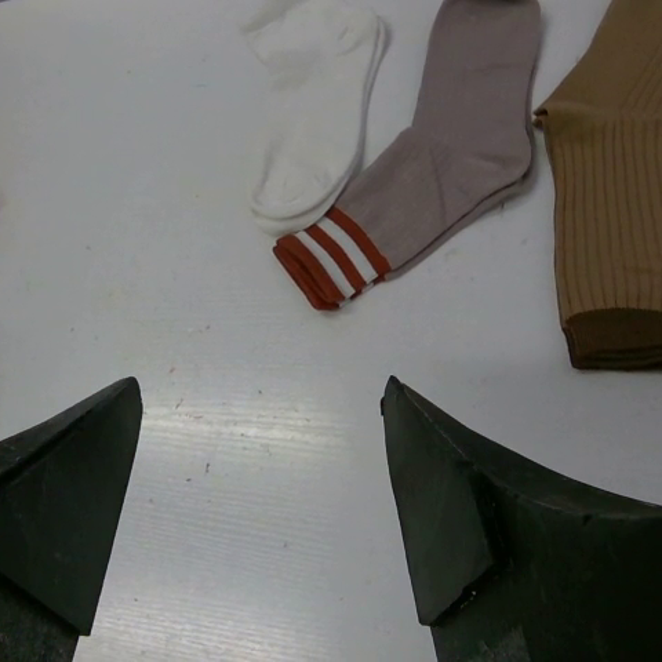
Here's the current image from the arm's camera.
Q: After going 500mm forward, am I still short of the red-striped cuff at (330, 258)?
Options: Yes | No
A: No
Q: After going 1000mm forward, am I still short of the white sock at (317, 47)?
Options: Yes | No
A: No
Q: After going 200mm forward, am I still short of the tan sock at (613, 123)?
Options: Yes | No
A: Yes
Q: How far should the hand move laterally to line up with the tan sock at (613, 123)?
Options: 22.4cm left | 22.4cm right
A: 22.4cm right
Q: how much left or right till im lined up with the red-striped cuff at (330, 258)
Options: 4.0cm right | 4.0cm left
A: 4.0cm right
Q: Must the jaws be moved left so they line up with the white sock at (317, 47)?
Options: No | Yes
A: No
